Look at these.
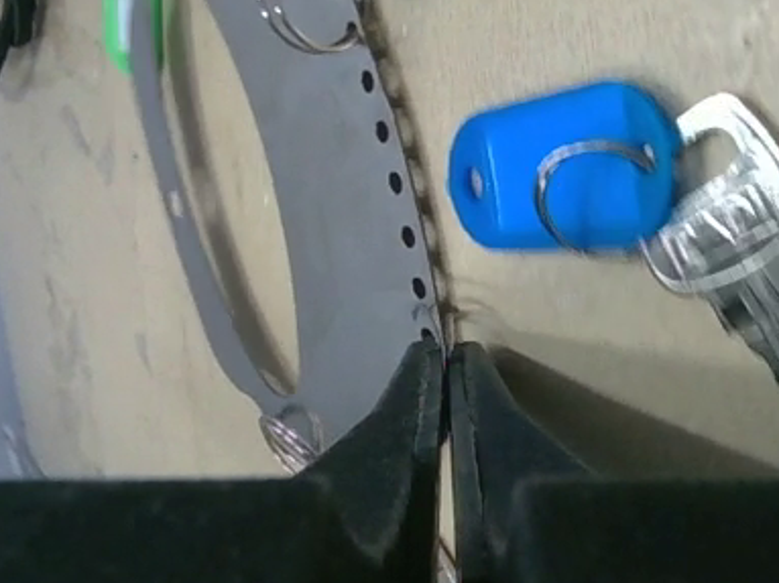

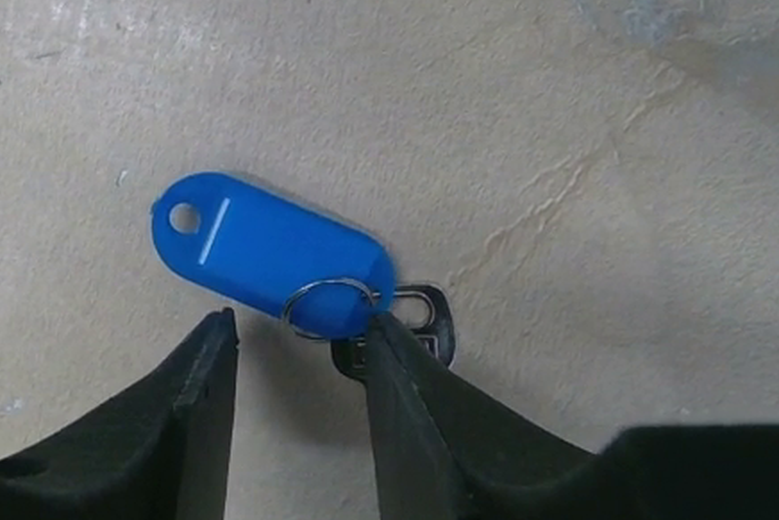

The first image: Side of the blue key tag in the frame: right.
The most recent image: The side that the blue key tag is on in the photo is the left.
